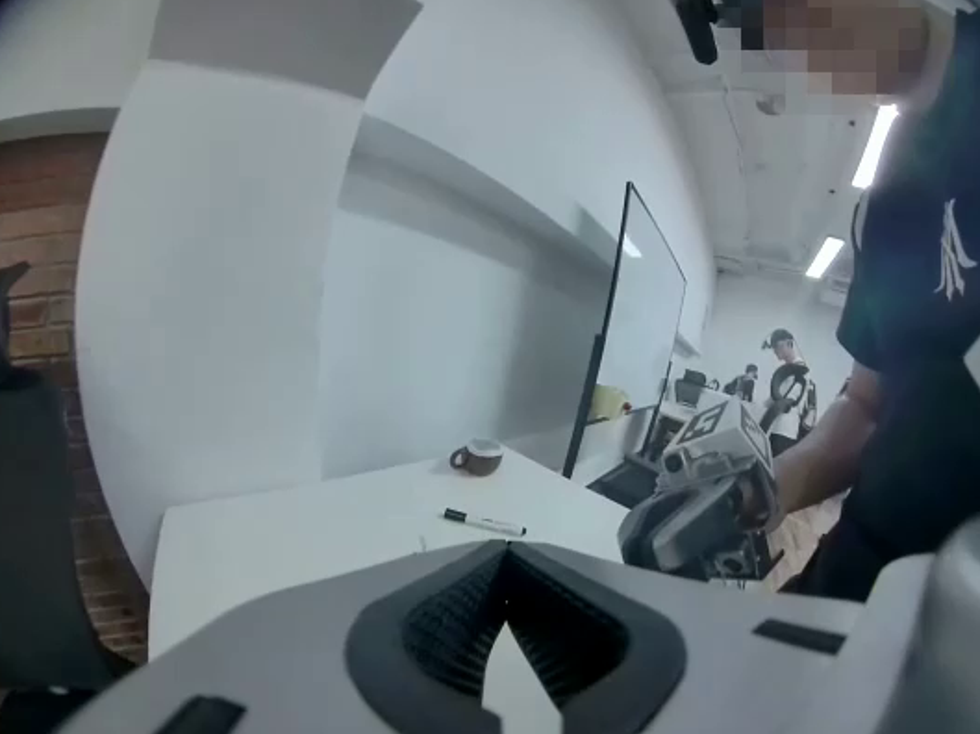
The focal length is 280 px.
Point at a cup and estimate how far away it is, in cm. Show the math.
Position in the image: (478, 458)
Edges: (451, 457), (501, 457)
Size in pixels = 501 − 451 = 50 px
Actual size ≈ 11.4 cm
Distance = focal length × actual size / size in pixels = 280 × 11.4 / 50 = 63.8 cm
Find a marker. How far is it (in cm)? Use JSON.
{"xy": [486, 525], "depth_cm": 46.0}
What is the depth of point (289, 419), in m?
0.419
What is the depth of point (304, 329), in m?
0.398
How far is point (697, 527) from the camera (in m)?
0.154
